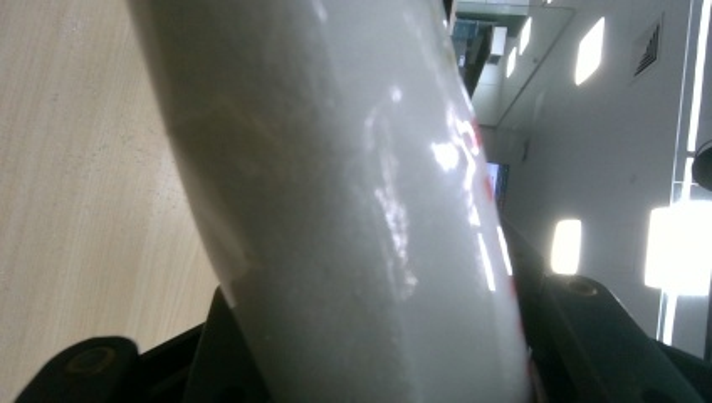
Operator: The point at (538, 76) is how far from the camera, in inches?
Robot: It's about 119.6 in away.
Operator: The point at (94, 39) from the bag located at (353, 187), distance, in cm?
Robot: Straight line: 19.7 cm.
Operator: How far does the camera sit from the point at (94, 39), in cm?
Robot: 18.0 cm from the camera.
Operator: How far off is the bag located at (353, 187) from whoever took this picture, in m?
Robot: The bag located at (353, 187) sits about 0.055 m away.
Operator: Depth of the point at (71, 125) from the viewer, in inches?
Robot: Close to 6.9 in.
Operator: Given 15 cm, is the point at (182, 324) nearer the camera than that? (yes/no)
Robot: No.
